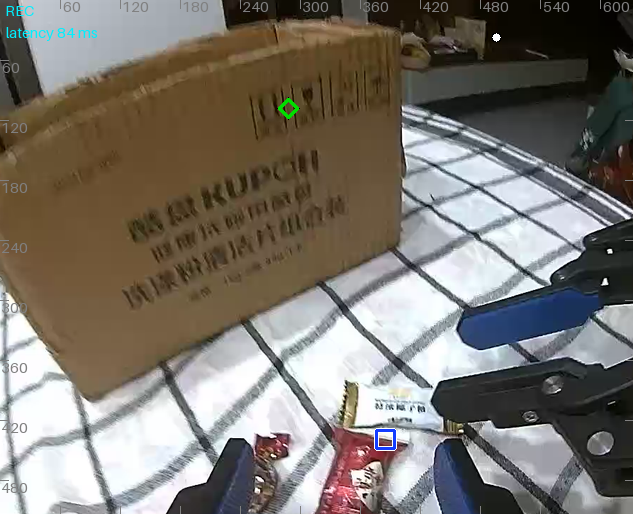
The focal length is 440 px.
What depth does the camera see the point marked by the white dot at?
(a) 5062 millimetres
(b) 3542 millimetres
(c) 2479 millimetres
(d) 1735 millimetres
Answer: c
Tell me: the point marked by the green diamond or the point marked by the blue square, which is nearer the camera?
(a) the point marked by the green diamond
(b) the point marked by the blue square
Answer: b
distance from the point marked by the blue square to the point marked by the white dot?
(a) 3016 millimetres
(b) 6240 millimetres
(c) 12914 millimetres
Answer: a
